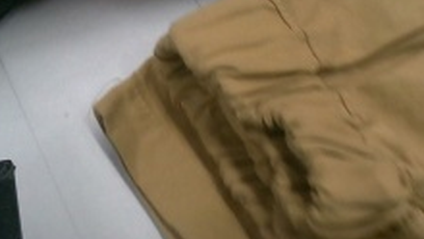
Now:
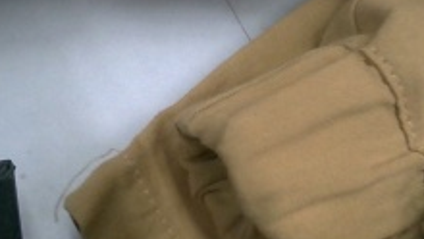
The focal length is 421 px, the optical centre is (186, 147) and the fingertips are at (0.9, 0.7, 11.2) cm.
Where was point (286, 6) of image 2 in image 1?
out of view
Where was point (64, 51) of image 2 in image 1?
[86, 38]
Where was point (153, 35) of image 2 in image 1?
[143, 21]
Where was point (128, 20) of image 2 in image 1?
[126, 14]
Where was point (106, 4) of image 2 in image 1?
[111, 6]
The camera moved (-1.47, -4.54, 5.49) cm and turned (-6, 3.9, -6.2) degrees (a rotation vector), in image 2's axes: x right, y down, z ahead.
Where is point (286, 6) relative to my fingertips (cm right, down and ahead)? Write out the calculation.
In image 1: out of view, so can't triangulate
Depth by eye ≈ 12.9 cm
Right of the camera = (x − centre x) × depth / focal length = (286 − 186) × 12.9 / 421 = 3.1 cm
Down from the camera = (y − centre y) × depth / focal length = (6 − 147) × 12.9 / 421 = -4.3 cm
From the fingertips = (right, down, depth) − fingertips = (3.1, -4.3, 12.9) − (0.9, 0.7, 11.2) = (2.2, -5.0, 1.7) cm
Between the fingers? no
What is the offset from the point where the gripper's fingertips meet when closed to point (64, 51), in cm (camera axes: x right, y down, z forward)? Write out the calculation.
In image 1: (86, 38)
Lens distortion: small
With the camera's turn undone = (86, 38) rotated by (6, -3.9, 6.2) degrees = (67, -25)
Disparity in y = -25 − 51 = -76 px
Pixels from centre = -25 − 147 = -172 px
Depth = (focal length × move down − pixels from centre × move ahead) / disparity = (421 × (-4.54) − (-172) × 5.49) / (-76) = (-1911.34 − (-944.28)) / (-76) = -967.06 / (-76) = 12.7 cm
Right of the camera = (x − centre x) × depth / focal length = (64 − 186) × 12.7 / 421 = -3.7 cm
Down from the camera = (y − centre y) × depth / focal length = (51 − 147) × 12.7 / 421 = -2.9 cm
From the fingertips = (right, down, depth) − fingertips = (-3.7, -2.9, 12.7) − (0.9, 0.7, 11.2) = (-4.6, -3.6, 1.5) cm
Between the fingers? no
